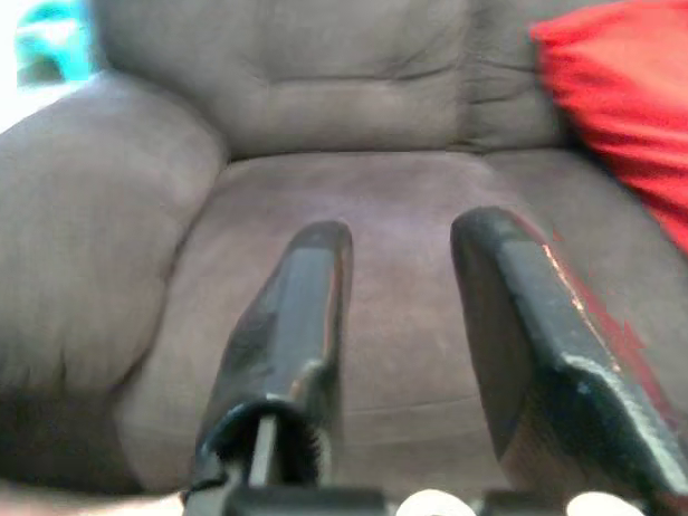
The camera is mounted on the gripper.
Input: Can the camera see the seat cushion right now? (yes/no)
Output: Yes.
